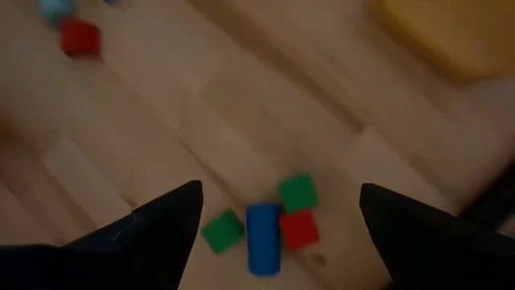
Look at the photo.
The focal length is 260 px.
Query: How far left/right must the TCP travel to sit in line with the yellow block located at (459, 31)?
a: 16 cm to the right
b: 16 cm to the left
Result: a
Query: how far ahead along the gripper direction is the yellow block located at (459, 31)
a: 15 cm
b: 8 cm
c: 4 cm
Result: a
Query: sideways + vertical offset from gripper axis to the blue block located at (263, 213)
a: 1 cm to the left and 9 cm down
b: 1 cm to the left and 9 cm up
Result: a
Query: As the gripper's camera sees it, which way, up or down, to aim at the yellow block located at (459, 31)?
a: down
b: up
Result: b
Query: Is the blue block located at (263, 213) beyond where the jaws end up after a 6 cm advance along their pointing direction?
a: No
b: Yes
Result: b
